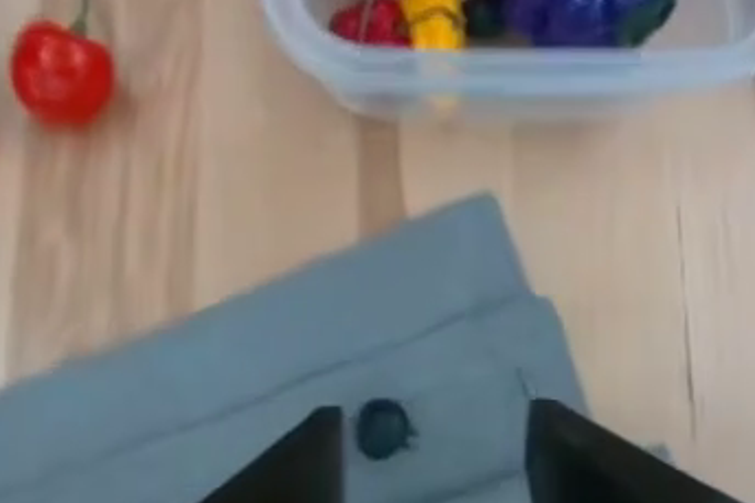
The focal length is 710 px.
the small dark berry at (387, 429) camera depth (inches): 7.0
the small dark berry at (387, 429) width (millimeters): 14
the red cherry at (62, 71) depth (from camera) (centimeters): 17.8
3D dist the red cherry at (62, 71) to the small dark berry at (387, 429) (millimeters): 121
